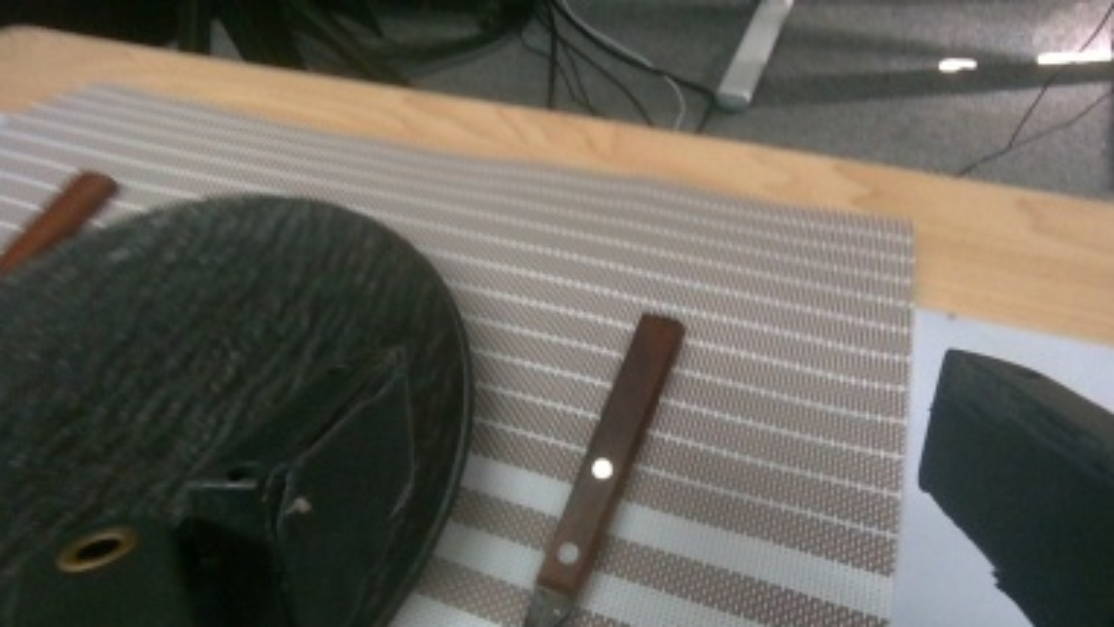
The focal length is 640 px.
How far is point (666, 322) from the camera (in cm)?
22.1
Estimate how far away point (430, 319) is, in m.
0.213
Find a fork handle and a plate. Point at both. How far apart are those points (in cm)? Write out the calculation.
Fork handle: at (608, 450), depth ≈ 19.7 cm
Plate: at (164, 333), depth ≈ 23.1 cm
Difference across the image ≈ 16.6 cm
Depth difference = 23.1 − 19.7 = 3.4 cm
Total distance = √(difference across the image² + depth difference²) = √(16.6² + 3.4²) = 16.9 cm
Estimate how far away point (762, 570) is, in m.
0.181
